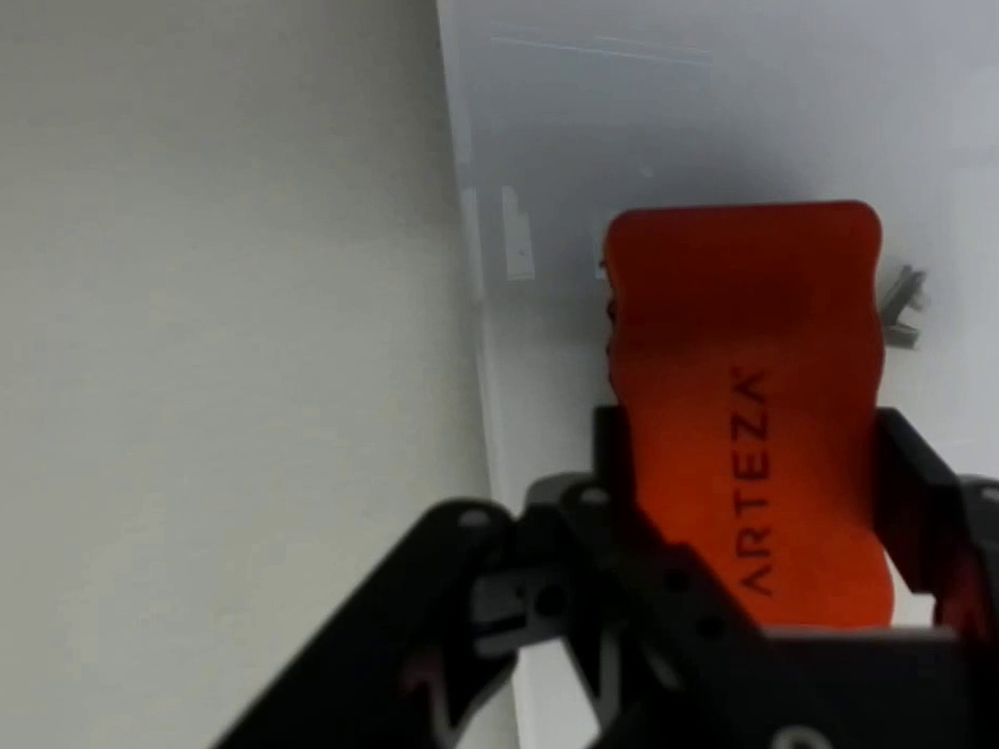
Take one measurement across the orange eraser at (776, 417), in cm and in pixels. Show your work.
Physical size ≈ 4.9 cm
Endpoints: (627, 422), (872, 414)
Size in the image = √((872 − 627)² + (422 − 414)²) = 245 px
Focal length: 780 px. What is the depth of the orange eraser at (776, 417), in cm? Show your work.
Depth = focal length × physical size / size in the image = 780 × 4.9 / 245 = 15.6 cm
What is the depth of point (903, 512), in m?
0.141
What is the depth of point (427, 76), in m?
0.190
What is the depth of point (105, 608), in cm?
20.4
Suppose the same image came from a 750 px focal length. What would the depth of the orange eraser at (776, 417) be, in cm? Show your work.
Depth = focal length × physical size / size in the image = 750 × 4.9 / 245 = 15.0 cm
